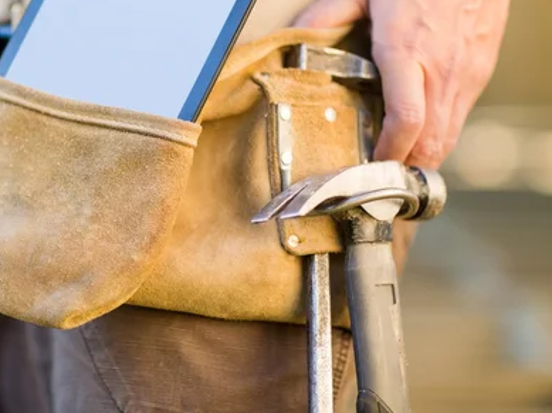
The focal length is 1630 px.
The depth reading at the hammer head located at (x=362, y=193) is 99.8 cm.
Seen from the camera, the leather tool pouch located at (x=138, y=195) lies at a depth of 100.1 cm.
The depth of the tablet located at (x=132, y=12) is 106.2 cm.
